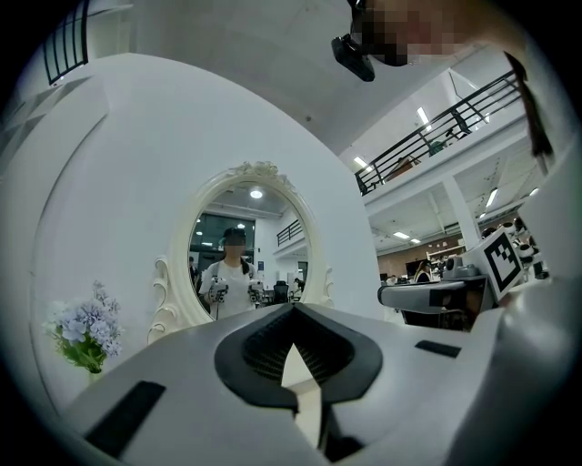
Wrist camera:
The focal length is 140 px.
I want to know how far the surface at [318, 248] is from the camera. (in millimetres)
The surface at [318, 248] lies at roughly 571 millimetres from the camera.

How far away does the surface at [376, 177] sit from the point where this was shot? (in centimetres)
Along the camera's viewing axis, the surface at [376, 177] is 286.9 centimetres out.

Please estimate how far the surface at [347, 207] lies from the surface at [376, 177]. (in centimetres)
Measured point to point, the surface at [347, 207] and the surface at [376, 177] are 286.2 centimetres apart.

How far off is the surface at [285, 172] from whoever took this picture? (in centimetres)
The surface at [285, 172] has a depth from the camera of 64.7 centimetres.

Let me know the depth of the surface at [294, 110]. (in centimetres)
Measured from the camera, the surface at [294, 110] is 300.2 centimetres away.

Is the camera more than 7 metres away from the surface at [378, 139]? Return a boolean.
false

